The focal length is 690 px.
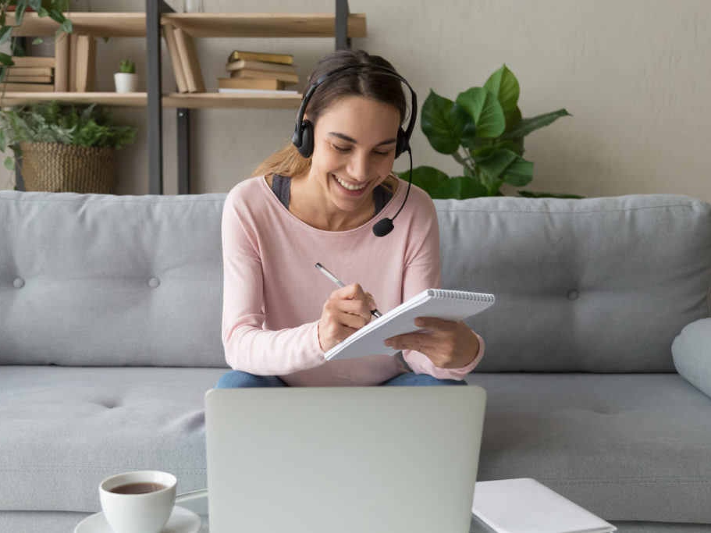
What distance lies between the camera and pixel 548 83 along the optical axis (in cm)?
273

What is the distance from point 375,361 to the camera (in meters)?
1.29

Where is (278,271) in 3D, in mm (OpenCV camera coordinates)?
(-143, 10, 1285)

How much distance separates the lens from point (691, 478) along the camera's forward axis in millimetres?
1177

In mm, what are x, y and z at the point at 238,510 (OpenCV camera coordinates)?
(-109, 227, 644)

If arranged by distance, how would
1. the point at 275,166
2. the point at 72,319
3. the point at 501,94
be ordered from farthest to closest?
the point at 501,94 > the point at 72,319 > the point at 275,166

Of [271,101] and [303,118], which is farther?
[271,101]

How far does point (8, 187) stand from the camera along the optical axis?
2.81 m

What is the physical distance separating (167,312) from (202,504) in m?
1.02

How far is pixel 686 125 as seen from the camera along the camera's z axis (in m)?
2.73

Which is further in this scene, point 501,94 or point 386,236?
point 501,94

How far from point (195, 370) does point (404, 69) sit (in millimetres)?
1591

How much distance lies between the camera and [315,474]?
2.10 ft

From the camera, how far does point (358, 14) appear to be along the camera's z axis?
2451 mm

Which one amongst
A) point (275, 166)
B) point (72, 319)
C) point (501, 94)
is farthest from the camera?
point (501, 94)

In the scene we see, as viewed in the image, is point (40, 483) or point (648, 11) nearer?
point (40, 483)

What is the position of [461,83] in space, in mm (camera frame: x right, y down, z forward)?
(425, -733, 2757)

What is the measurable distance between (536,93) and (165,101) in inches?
56.7

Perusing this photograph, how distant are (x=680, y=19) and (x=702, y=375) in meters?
1.78

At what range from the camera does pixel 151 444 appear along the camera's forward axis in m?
1.21

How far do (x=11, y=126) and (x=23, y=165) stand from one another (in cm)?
16

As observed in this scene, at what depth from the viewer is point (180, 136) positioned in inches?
110

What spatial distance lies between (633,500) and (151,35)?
2.13m
